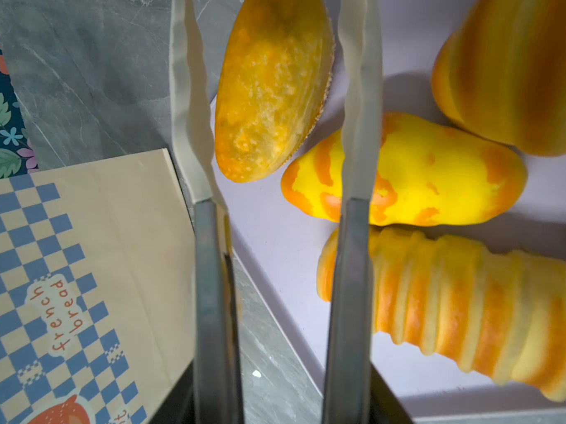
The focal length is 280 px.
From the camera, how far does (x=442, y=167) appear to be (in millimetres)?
132

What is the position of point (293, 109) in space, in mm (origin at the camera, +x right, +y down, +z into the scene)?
(6, -54, 154)

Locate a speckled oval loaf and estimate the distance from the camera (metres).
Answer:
(271, 72), 0.144 metres

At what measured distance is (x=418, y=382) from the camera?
0.686 ft

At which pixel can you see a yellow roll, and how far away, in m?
(422, 184), 0.135 m

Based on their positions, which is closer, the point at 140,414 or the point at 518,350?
the point at 518,350

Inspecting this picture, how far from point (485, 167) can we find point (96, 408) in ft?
0.95

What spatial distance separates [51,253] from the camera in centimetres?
20.0

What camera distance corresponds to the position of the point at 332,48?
149mm

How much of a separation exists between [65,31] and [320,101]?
14.71 inches

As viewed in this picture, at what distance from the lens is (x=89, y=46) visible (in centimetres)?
31.7

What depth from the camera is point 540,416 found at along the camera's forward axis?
0.576 feet

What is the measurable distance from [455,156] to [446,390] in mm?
160

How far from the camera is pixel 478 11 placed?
0.347 feet

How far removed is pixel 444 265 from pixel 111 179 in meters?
0.26

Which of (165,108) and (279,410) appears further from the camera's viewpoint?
(279,410)

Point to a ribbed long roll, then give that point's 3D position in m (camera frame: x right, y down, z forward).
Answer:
(486, 312), at (0.095, 0.044, 0.133)

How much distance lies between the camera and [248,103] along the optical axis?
0.510 feet

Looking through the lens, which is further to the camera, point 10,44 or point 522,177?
point 10,44

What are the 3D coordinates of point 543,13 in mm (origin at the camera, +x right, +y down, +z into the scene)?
(80, -58, 85)
